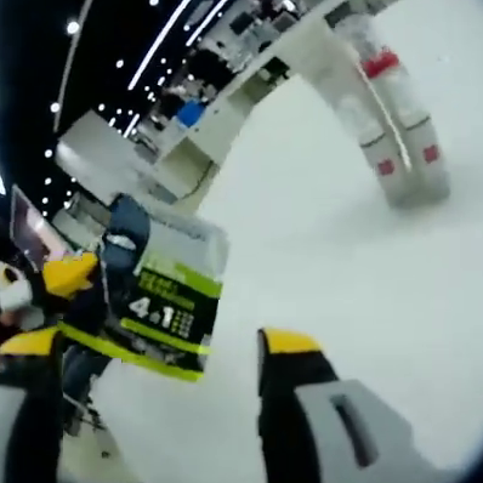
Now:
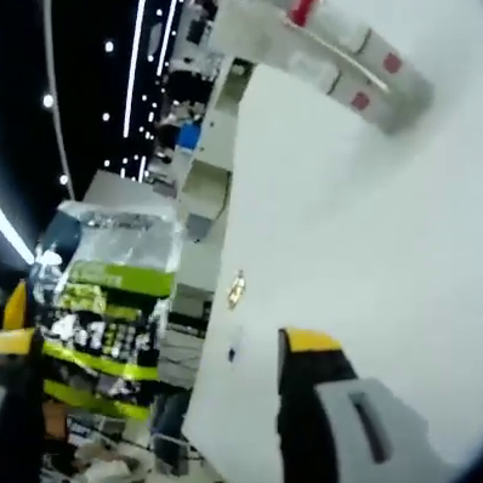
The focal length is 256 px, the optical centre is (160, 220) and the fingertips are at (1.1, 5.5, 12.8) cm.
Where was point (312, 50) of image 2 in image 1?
[367, 103]
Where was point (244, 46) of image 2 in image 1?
[308, 67]
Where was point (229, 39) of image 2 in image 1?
[299, 54]
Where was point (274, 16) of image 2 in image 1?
[349, 56]
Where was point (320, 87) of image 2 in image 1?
[357, 138]
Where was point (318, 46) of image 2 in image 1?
[374, 103]
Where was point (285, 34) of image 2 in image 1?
[351, 77]
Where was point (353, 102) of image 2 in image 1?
[380, 164]
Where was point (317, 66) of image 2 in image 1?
[365, 118]
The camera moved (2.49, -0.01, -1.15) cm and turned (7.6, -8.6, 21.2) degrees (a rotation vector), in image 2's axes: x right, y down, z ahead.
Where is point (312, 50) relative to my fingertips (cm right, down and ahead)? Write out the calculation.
Match in image 1: (367, 103)
Lens distortion: too large to triangulate
Depth by eye ~ 14.1 cm
Right of the camera ~ 12.0 cm
Down from the camera ~ -13.5 cm
From the fingertips = (right, down, depth) - fingertips = (12.0, -13.5, 14.1) - (1.1, 5.5, 12.8) = (10.9, -19.0, 1.3) cm
Between the fingers? no
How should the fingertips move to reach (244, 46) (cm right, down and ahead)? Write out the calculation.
Match in image 1: (308, 67)
Lens distortion: large, but it has little effect on this depth
Without the rotation = (308, 67) rotated by (-7.6, 8.6, -21.2) degrees = (286, 51)
Disparity in x = 286 - 244 = 42 px
Pixels from centre = 286 - 160 = 126 px
Depth = (focal length * move right - pixels from centre * move ahead) / disparity = (256 * 2.49 - 126 * (-1.15)) / 42 = (637.44 - (-144.9)) / 42 = 782.34 / 42 = 18.6 cm
Right of the camera ~ 7.7 cm
Down from the camera ~ -16.0 cm
From the fingertips = (right, down, depth) - fingertips = (7.7, -16.0, 18.6) - (1.1, 5.5, 12.8) = (6.6, -21.5, 5.8) cm
Between the fingers? no
